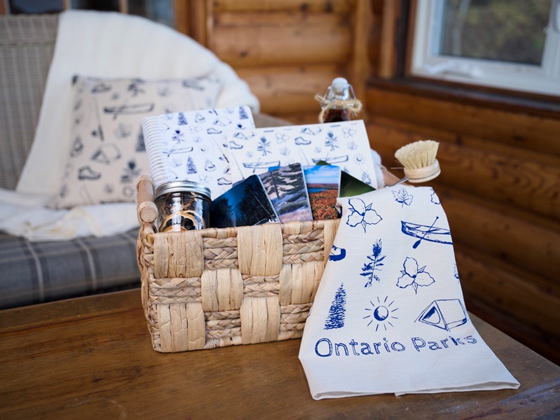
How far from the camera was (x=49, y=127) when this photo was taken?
5.43ft

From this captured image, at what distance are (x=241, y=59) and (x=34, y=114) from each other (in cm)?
86

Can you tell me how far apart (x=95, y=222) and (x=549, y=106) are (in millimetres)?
1319

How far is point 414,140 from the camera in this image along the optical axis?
2100 millimetres

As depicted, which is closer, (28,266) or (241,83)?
(28,266)

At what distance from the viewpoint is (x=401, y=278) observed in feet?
2.34

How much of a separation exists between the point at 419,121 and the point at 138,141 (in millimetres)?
1113

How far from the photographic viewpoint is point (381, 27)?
7.66 feet

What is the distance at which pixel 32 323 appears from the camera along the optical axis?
2.62 ft

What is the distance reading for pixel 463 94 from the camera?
1896mm

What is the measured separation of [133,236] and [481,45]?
1442mm

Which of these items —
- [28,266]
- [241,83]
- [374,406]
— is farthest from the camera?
[241,83]

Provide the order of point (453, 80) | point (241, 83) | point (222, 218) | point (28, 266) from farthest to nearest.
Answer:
point (453, 80)
point (241, 83)
point (28, 266)
point (222, 218)

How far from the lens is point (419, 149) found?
0.77 metres

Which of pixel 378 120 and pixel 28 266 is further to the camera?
pixel 378 120

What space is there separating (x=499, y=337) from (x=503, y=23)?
1500 mm

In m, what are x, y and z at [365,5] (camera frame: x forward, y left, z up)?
(2.35, -0.36, 0.87)

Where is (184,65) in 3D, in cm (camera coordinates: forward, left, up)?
(175, 30, 46)

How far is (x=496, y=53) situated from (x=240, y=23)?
96 cm

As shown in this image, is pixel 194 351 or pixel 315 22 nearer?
pixel 194 351

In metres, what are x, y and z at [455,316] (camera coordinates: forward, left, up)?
(0.72, -0.23, -0.14)

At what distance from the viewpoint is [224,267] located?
69cm

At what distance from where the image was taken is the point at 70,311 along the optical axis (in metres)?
0.83
